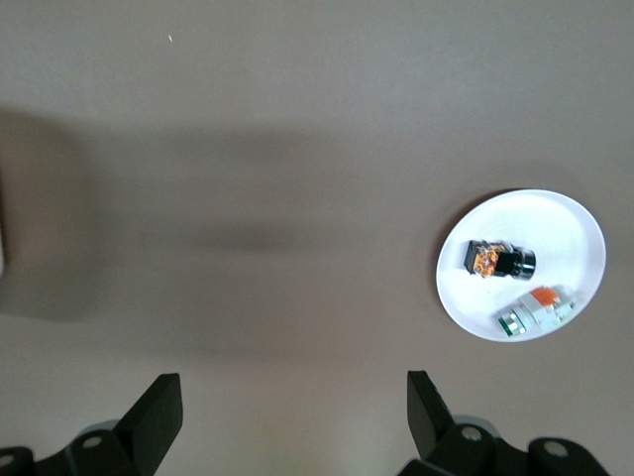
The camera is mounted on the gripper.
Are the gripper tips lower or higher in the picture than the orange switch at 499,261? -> Lower.
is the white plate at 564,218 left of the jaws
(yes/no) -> No.
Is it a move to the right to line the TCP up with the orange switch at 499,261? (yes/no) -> Yes.
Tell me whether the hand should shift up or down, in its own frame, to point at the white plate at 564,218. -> Up.
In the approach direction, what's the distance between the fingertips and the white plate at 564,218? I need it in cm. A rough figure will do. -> 26 cm.
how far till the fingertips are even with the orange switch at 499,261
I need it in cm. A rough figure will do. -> 25 cm.
